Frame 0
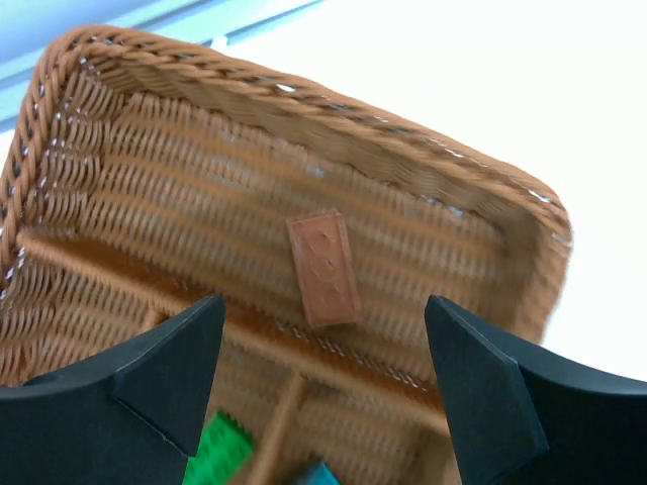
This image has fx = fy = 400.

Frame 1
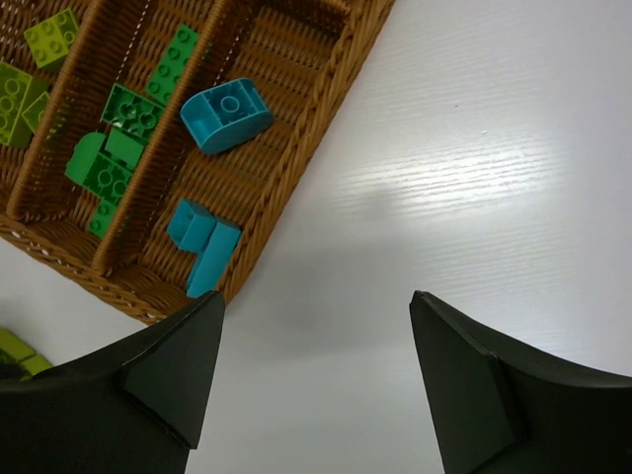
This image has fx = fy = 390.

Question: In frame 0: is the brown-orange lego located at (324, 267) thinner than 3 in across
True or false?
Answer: true

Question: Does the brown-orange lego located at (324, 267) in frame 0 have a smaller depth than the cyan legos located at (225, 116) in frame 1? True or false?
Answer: true

